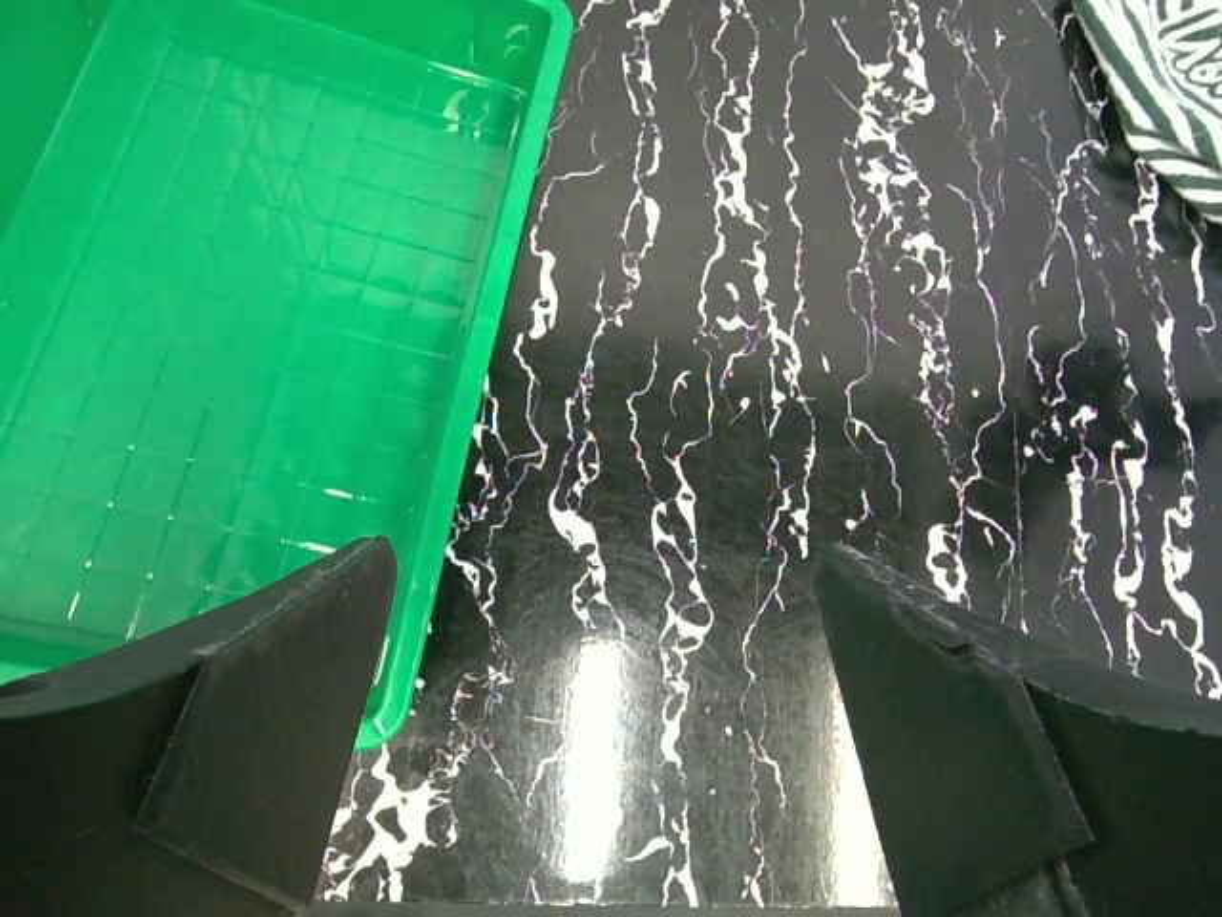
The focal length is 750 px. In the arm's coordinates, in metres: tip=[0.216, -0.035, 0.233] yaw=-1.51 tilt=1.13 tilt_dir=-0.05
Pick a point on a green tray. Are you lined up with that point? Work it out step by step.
Green tray: pixel (264, 201)
Where the gripper would land if it went straight down: (501, 617)
Gap right in the image ~ -0.132 m
Gap up in the image ~ 0.208 m
Image right, in the arm's axes = (cos(yaw), sin(yaw)) = (cos(-1.51), sin(-1.51)) = (0.061, -0.998)
Image up, in the arm's axes = (-sin(yaw), cos(yaw)) = (0.998, 0.061)
Move = gap right * image right + gap up * image up = -0.132 * (0.061, -0.998) + 0.208 * (0.998, 0.061) = (0.200, 0.144) m
New position = tip + move = (0.216, -0.035) + (0.200, 0.144) = (0.416, 0.109) m
Distance to move = sqrt(0.200**2 + 0.144**2) = 0.246 m
Lined up (within 0.02 m)? 0.246 >= 0.02, so no
